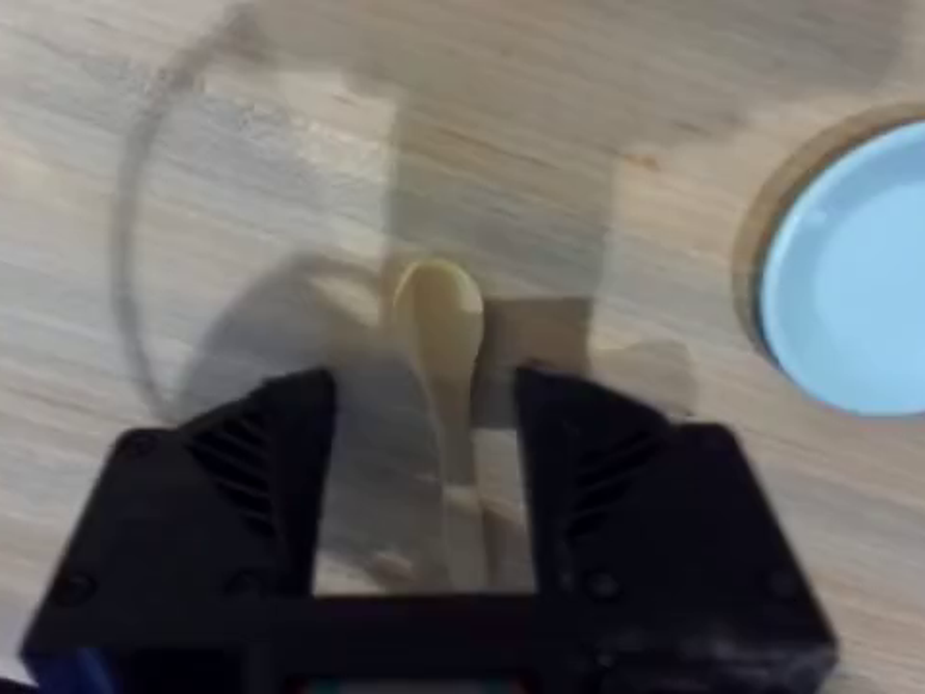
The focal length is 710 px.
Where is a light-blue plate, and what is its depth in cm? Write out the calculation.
Position in the image: (898, 261)
Opposite edges: (877, 108), (877, 415)
Apparent span = 415 - 108 = 307 px
Actual span ≈ 8.3 cm
Depth = focal length · actual span / apparent span = 710 · 8.3 / 307 = 19.2 cm
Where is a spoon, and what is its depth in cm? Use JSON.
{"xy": [440, 347], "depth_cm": 19.9}
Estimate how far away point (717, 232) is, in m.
0.191
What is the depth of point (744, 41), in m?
0.173
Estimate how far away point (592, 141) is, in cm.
18.2
